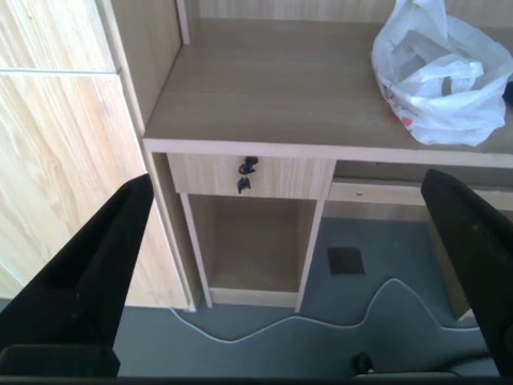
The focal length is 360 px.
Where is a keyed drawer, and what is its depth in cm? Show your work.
Position in the image: (206, 174)
Edge pixels: (172, 173), (330, 179)
Size in the image = sqrt((330 - 172)**2 + (179 - 173)**2) = 158 px
Physical size ~ 27.3 cm
Depth = focal length * physical size / size in the image = 360 * 27.3 / 158 = 62.2 cm
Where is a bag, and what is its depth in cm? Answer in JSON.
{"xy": [444, 68], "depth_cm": 48.3}
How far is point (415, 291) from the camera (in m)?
1.07
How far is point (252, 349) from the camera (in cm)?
96.5
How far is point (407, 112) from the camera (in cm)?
53.4
